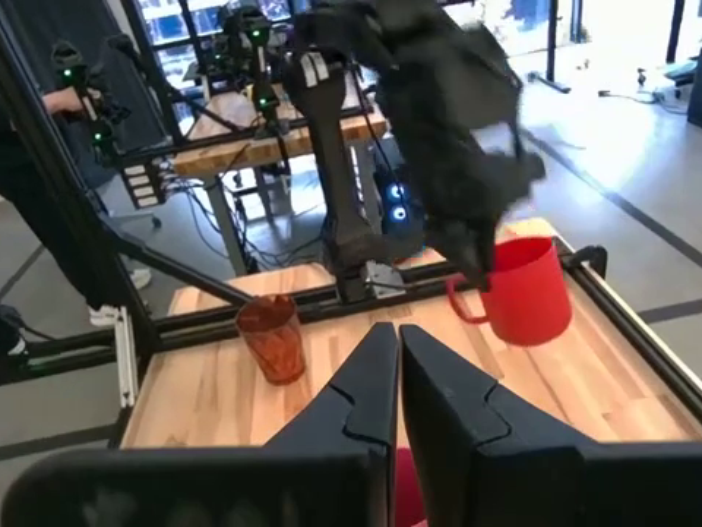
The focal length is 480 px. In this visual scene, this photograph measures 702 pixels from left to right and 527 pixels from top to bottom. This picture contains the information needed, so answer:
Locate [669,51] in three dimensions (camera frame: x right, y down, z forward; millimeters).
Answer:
(2810, -1866, 4105)

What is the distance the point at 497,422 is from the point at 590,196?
3.055 m

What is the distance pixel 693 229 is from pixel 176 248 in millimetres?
2790

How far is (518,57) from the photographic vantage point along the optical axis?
4769 millimetres

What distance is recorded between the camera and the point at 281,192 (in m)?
3.212

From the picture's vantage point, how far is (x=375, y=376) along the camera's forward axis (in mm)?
77

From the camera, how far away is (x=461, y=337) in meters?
0.725

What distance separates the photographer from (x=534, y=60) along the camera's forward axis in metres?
4.778

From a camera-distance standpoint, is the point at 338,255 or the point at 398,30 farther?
the point at 338,255

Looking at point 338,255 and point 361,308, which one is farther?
point 361,308

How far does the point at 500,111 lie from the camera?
33.5 centimetres

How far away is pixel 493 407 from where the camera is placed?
2.69 inches

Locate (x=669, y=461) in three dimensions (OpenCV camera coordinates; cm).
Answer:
(2.4, 1.5, 3.5)

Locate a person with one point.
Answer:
(43, 205)

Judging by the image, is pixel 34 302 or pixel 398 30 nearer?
pixel 398 30

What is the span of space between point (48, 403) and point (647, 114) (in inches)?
169.44

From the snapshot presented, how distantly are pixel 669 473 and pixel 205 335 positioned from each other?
0.835 metres

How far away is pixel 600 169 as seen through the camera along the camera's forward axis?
303.6cm
